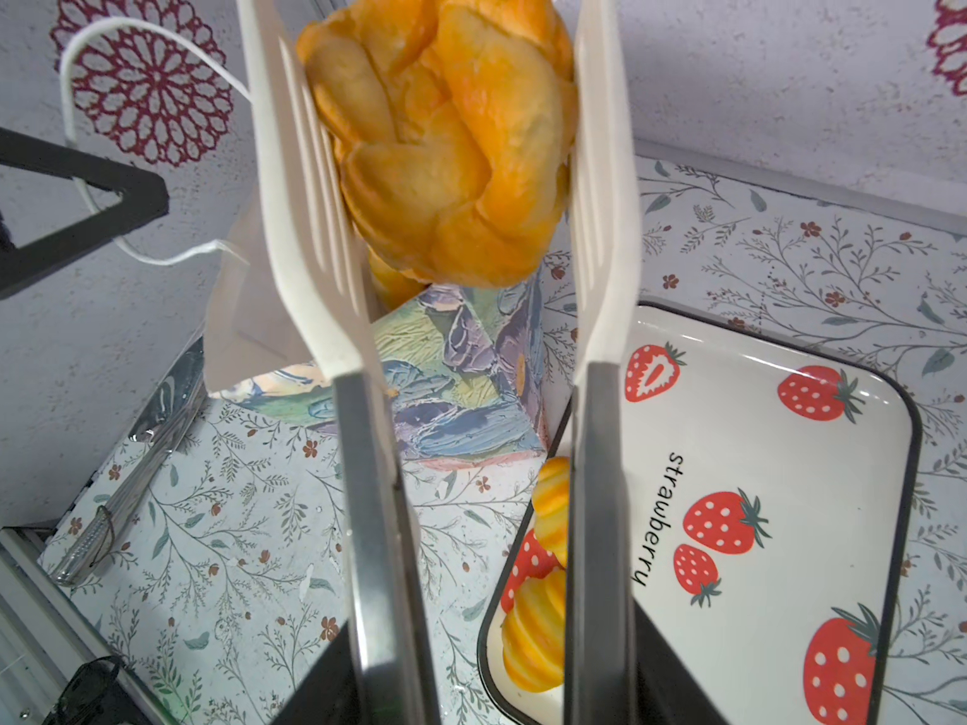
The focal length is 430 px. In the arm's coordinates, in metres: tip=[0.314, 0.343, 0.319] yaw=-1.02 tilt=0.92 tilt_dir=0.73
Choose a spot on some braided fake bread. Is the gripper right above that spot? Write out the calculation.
Braided fake bread: pixel (455, 143)
Going straight down, the gripper lands at: (576, 584)
Offset right in the picture ≈ -0.002 m
Offset up in the picture ≈ 0.095 m
Picture right, in the arm's axes = (cos(yaw), sin(yaw)) = (cos(-1.02), sin(-1.02)) = (0.523, -0.852)
Picture up, in the arm's axes = (-sin(yaw), cos(yaw)) = (0.852, 0.523)
Move = offset right * picture right + offset up * picture up = -0.002 * (0.523, -0.852) + 0.095 * (0.852, 0.523) = (0.080, 0.051) m
Target = tip + move = (0.314, 0.343) + (0.080, 0.051) = (0.394, 0.394) m
Length of the move = sqrt(0.080^2 + 0.051^2) = 0.095 m
Lined up (within 0.02 m)? 0.095 >= 0.02, so no
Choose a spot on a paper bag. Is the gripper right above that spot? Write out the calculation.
Paper bag: pixel (455, 395)
Going straight down, the gripper lands at: (576, 584)
Offset right in the picture ≈ -0.050 m
Offset up in the picture ≈ 0.096 m
Picture right, in the arm's axes = (cos(yaw), sin(yaw)) = (cos(-1.02), sin(-1.02)) = (0.523, -0.852)
Picture up, in the arm's axes = (-sin(yaw), cos(yaw)) = (0.852, 0.523)
Move = offset right * picture right + offset up * picture up = -0.050 * (0.523, -0.852) + 0.096 * (0.852, 0.523) = (0.056, 0.093) m
Target = tip + move = (0.314, 0.343) + (0.056, 0.093) = (0.370, 0.436) m
Length of the move = sqrt(0.056^2 + 0.093^2) = 0.109 m
Lined up (within 0.02 m)? 0.109 >= 0.02, so no
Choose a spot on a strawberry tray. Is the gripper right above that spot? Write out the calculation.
Strawberry tray: pixel (784, 524)
Going straight down, the gripper lands at: (576, 584)
Offset right in the picture ≈ 0.170 m
Offset up in the picture ≈ 0.040 m
Picture right, in the arm's axes = (cos(yaw), sin(yaw)) = (cos(-1.02), sin(-1.02)) = (0.523, -0.852)
Picture up, in the arm's axes = (-sin(yaw), cos(yaw)) = (0.852, 0.523)
Move = offset right * picture right + offset up * picture up = 0.170 * (0.523, -0.852) + 0.040 * (0.852, 0.523) = (0.123, -0.124) m
Target = tip + move = (0.314, 0.343) + (0.123, -0.124) = (0.437, 0.219) m
Length of the move = sqrt(0.123^2 + (-0.124)^2) = 0.175 m
Lined up (within 0.02 m)? 0.175 >= 0.02, so no
